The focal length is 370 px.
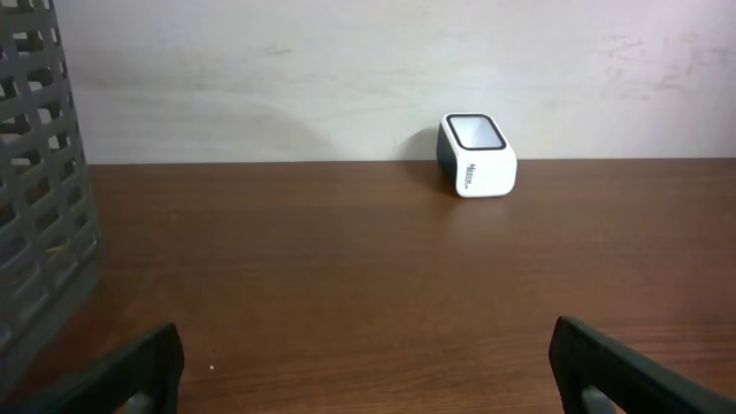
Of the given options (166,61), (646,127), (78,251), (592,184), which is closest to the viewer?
(78,251)

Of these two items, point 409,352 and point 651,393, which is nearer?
point 651,393

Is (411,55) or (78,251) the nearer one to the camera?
(78,251)

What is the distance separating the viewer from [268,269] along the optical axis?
379 millimetres

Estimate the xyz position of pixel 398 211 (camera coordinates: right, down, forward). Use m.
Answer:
(0.038, 0.004, 0.494)

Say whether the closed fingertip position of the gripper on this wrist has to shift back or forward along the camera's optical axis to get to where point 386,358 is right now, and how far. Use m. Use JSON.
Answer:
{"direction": "forward", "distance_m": 0.198}

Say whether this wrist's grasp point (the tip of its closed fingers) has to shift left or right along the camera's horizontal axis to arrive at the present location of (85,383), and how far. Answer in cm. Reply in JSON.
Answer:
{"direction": "left", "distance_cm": 4.8}

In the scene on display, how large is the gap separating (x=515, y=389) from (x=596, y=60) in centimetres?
56.2

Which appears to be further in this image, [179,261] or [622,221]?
[622,221]

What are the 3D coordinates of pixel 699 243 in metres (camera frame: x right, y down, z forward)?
(0.408, 0.043, 0.457)

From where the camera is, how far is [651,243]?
1.484 feet

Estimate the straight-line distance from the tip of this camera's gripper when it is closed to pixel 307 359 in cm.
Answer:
21.6

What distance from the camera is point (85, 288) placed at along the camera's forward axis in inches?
13.17

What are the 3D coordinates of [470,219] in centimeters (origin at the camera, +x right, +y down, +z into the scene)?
(13.1, 1.4, 48.3)

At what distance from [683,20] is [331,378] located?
2.451 ft

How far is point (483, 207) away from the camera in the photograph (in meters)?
0.513

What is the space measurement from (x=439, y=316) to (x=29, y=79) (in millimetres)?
366

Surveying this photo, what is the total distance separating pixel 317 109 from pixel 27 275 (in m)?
0.416

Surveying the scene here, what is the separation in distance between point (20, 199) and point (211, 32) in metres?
0.362

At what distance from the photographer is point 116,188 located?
0.518m

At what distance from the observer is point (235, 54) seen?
53.7 cm

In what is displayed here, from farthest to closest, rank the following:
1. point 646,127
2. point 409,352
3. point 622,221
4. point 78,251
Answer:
1. point 646,127
2. point 622,221
3. point 78,251
4. point 409,352

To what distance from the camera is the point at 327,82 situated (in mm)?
570

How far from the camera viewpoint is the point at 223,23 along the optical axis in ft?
1.692

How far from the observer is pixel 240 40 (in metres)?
0.528

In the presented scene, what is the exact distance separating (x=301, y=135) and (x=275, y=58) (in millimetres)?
121

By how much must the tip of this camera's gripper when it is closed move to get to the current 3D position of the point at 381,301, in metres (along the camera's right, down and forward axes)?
(0.012, 0.053, 0.251)
